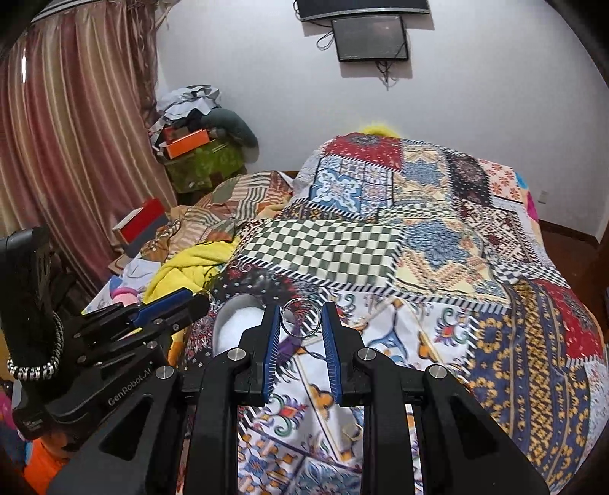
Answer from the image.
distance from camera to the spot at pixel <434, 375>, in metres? 0.062 m
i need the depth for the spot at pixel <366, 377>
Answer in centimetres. 7.1 cm
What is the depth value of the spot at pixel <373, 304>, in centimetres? 27.0 cm
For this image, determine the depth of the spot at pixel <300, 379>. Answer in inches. 8.7 in
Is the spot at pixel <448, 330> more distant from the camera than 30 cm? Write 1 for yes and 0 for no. 0
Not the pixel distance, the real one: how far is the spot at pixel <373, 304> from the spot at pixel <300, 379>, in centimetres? 12.2 cm
